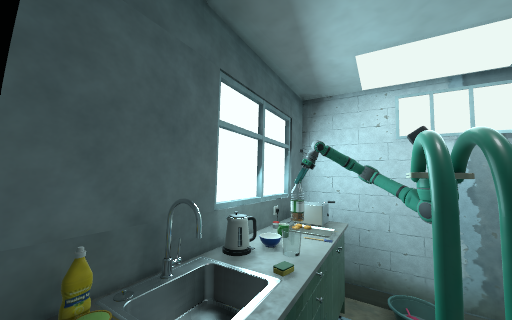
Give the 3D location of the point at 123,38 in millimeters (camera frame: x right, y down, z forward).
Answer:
(-557, -510, 888)

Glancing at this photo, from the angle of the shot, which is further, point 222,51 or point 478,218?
point 478,218

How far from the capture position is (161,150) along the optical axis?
1034 millimetres

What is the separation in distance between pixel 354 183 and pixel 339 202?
0.966 feet

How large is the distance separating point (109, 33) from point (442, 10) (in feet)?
6.159

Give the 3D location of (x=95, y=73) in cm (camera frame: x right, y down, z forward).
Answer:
(-60.6, -32.7, 79.8)

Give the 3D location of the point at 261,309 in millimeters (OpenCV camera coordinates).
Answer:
(19, 528, 746)

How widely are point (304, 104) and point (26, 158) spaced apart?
9.129ft

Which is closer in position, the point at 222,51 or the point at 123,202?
the point at 123,202

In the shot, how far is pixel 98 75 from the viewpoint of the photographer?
31.75 inches

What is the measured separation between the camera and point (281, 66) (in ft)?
6.748

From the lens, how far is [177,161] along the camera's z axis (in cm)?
111.4

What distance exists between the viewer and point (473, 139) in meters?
0.705

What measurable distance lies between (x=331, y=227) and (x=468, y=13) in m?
1.830

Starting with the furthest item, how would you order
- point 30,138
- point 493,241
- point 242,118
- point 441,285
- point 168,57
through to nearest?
point 493,241 > point 242,118 > point 168,57 > point 30,138 > point 441,285

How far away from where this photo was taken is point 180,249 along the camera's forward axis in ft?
3.679

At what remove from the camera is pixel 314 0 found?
1.282 meters

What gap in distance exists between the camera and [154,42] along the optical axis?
1011mm

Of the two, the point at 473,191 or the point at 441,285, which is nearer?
the point at 441,285

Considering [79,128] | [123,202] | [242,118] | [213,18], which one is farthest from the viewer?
[242,118]

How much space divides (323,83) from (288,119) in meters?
0.555

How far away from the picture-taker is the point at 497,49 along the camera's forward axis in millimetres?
1688

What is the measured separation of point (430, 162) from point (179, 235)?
1.123 meters
